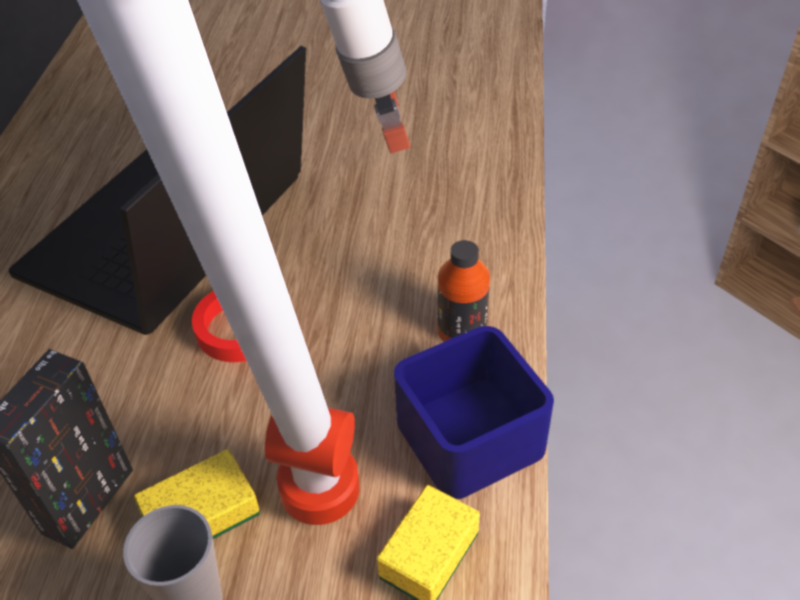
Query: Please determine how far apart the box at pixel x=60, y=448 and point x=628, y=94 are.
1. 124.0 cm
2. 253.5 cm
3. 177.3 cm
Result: 2
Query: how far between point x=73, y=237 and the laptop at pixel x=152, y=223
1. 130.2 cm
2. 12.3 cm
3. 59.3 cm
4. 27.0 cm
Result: 4
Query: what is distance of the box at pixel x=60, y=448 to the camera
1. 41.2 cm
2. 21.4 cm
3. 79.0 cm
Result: 3
